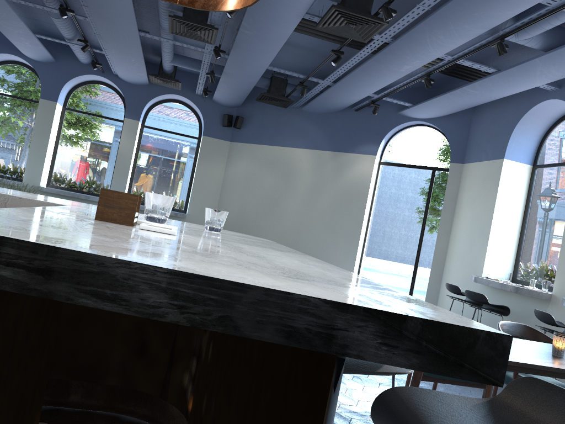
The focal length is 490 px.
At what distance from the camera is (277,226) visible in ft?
31.2

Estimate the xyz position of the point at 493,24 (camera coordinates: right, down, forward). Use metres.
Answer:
(1.99, -1.77, 4.61)

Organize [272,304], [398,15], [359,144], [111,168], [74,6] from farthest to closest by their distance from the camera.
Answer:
[111,168] > [359,144] > [74,6] > [398,15] > [272,304]

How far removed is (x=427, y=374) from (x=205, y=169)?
781cm

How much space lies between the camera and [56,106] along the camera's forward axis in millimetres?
9649

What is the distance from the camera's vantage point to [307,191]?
364 inches

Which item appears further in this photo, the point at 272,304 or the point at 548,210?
the point at 548,210

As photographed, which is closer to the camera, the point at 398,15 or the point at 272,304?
the point at 272,304

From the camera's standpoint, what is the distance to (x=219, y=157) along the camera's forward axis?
10.3 meters

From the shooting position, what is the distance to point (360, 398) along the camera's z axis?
373 cm

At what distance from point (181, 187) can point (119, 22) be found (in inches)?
183

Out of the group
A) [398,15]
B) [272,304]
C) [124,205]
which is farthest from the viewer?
[398,15]

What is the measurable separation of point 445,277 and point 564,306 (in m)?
2.70

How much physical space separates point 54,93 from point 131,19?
4.08 m

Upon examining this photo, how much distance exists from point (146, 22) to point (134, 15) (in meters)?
1.58

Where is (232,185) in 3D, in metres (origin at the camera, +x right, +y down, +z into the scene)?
(-1.04, -0.56, 10.21)

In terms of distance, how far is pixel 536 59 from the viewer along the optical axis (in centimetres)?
526

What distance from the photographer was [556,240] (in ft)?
20.7

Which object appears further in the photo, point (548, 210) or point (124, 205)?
point (548, 210)

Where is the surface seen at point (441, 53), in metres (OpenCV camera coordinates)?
(1.80, -1.79, 5.54)

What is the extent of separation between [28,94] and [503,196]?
9.10 m

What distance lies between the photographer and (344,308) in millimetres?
1230

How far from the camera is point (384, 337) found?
96cm
